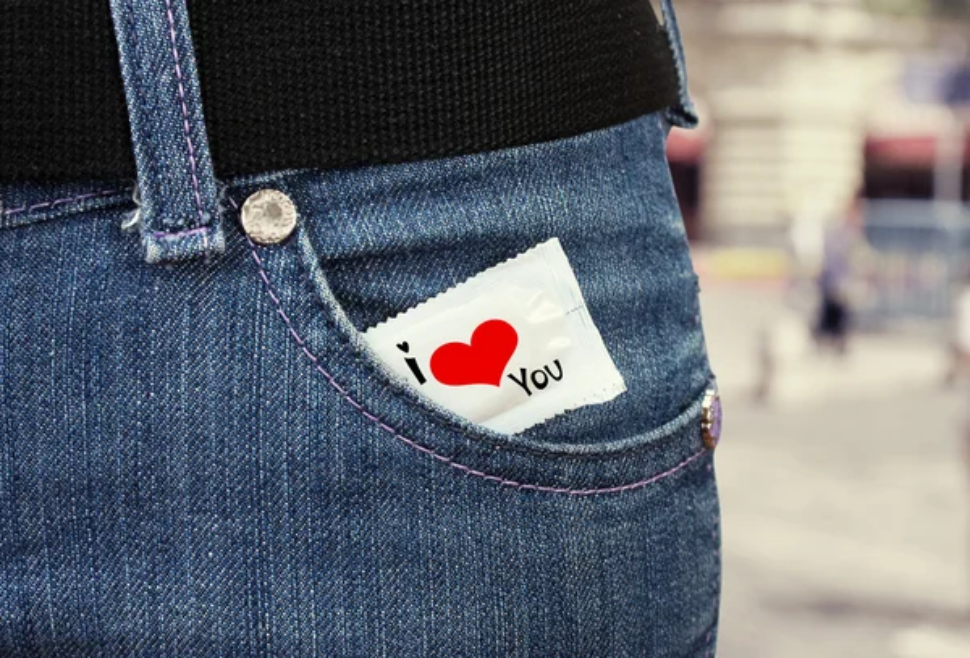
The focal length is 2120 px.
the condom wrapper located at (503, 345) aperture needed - 2.4in
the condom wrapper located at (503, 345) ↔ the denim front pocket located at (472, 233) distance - 1.3in
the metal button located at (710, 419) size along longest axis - 0.6in
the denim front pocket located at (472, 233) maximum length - 5.0in
